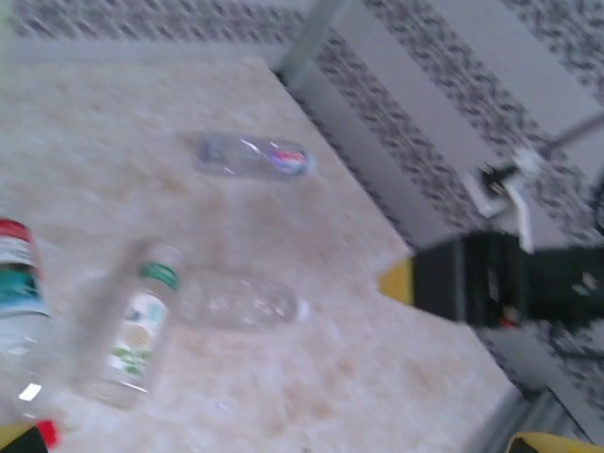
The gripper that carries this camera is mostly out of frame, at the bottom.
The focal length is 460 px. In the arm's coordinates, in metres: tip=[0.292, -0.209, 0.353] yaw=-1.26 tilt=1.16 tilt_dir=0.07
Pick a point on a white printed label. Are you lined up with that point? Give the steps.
White printed label: at (140, 331)
Going straight down, the gripper lands: below the picture
Error right in the picture ≈ 0.017 m
Error up in the picture ≈ 0.176 m
Picture right, in the arm's axes = (cos(yaw), sin(yaw)) = (cos(-1.26), sin(-1.26)) = (0.306, -0.952)
Picture up, in the arm's axes = (-sin(yaw), cos(yaw)) = (0.952, 0.306)
Move = error right × picture right + error up × picture up = 0.017 × (0.306, -0.952) + 0.176 × (0.952, 0.306) = (0.173, 0.038) m
Target = tip + move = (0.292, -0.209) + (0.173, 0.038) = (0.465, -0.171) m
Distance to move = √(0.173² + 0.038²) = 0.177 m
Lined up (within 0.02 m)? 0.177 ≥ 0.02, so no
